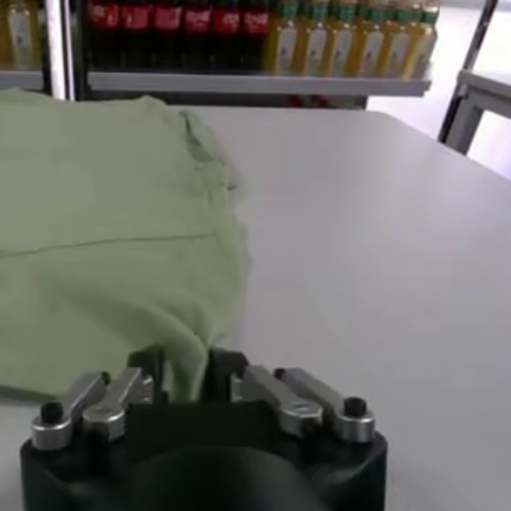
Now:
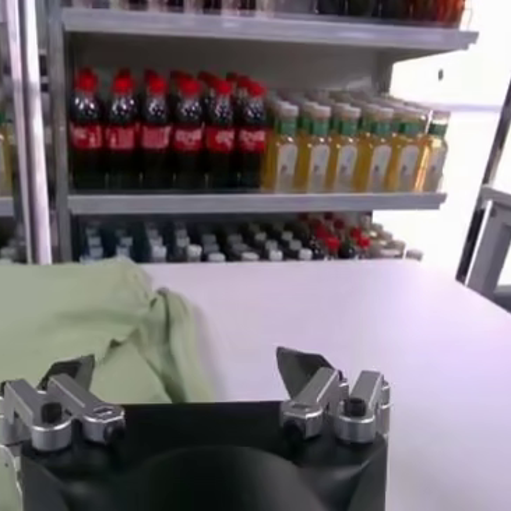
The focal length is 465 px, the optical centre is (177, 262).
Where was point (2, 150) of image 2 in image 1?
[28, 25]
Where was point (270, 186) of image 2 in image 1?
[270, 68]
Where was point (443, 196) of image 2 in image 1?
[427, 83]
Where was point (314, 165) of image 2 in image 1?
[311, 49]
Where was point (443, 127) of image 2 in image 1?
[434, 15]
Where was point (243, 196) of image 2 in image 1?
[246, 77]
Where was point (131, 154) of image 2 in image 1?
[145, 33]
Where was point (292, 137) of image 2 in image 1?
[292, 21]
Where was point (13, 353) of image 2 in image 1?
[80, 143]
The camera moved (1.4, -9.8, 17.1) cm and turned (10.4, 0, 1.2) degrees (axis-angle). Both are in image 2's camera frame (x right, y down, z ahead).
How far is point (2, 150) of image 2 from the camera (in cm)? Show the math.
In image 1: (28, 25)
Lens distortion: small
Corrected for the turn = (28, 25) rotated by (-10.4, 0, -1.2) degrees = (35, 126)
Disparity in x = 35 - 2 = 33 px
Pixels from centre = 35 - 177 = -142 px
Depth = (focal length · move right - pixels from centre · move ahead) / disparity = (465 · 1.4 - (-142) · 17.1) / 33 = (651 - (-2428.2)) / 33 = 3079.2 / 33 = 93.3 cm
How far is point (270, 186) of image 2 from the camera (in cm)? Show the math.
In image 1: (270, 68)
Lens distortion: small
Corrected for the turn = (270, 68) rotated by (-10.4, 0, -1.2) degrees = (262, 159)
Disparity in y = 159 - 186 = -27 px
Pixels from centre = 159 - 262 = -103 px
Depth = (focal length · move down - pixels from centre · move ahead) / disparity = (465 · (-9.8) - (-103) · 17.1) / (-27) = (-4557 - (-1761.3)) / (-27) = -2795.7 / (-27) = 103.5 cm
